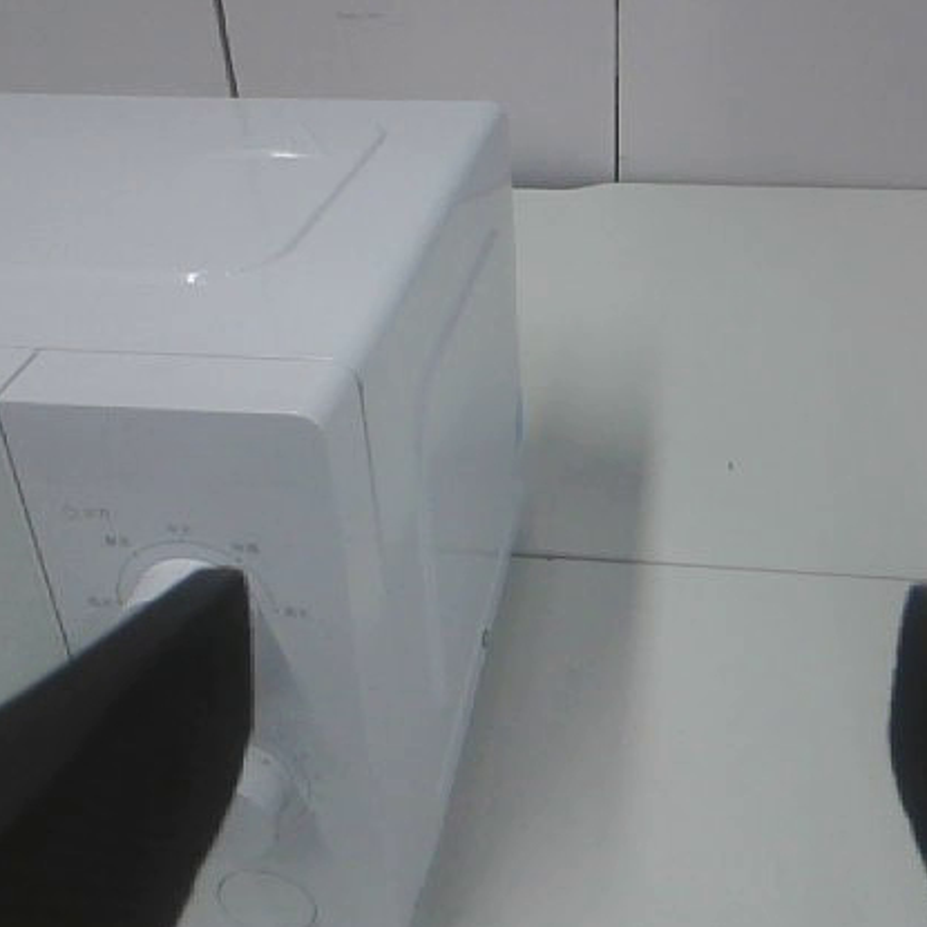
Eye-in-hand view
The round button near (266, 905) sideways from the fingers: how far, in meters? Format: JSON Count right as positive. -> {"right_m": -0.107}
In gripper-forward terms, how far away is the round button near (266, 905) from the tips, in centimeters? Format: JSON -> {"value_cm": 20.3}
